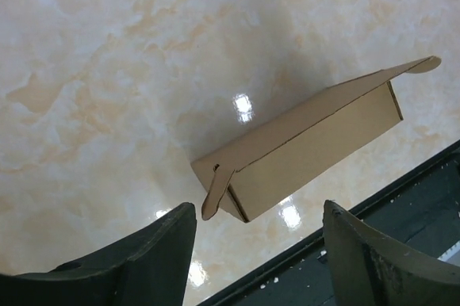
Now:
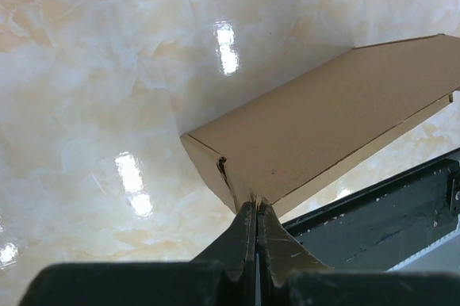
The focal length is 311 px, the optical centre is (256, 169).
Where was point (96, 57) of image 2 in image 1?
[139, 133]
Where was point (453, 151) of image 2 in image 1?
[454, 144]
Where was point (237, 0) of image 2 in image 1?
[228, 72]
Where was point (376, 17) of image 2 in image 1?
[339, 55]
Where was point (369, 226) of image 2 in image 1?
[391, 227]
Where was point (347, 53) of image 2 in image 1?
[323, 87]
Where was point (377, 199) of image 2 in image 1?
[392, 200]
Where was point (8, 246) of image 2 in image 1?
hidden
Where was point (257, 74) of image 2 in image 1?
[255, 119]
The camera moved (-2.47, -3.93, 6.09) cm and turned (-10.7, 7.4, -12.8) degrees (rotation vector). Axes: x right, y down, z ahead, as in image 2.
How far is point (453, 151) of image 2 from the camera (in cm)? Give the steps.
Match in image 1: (454, 144)
Lens distortion: small
With the camera's turn undone = (454, 144) rotated by (10.7, -7.4, 12.8) degrees = (412, 127)
Shift in x = 412 - 453 = -41 px
Pixels from centre = 412 - 256 = 156 px
Depth = (focal length · move right - pixels from centre · move ahead) / shift = (311 · (-2.47) - 156 · 6.09) / (-41) = (-768.17 - 950.04) / (-41) = -1718.21 / (-41) = 41.9 cm
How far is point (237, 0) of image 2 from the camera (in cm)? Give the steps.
Match in image 1: (228, 72)
Lens distortion: small
With the camera's turn undone = (228, 72) rotated by (10.7, -7.4, 12.8) degrees = (215, -7)
Shift in x = 215 - 237 = -22 px
Pixels from centre = 215 - 256 = -41 px
Depth = (focal length · move right - pixels from centre · move ahead) / shift = (311 · (-2.47) - (-41) · 6.09) / (-22) = (-768.17 - (-249.69)) / (-22) = -518.48 / (-22) = 23.6 cm
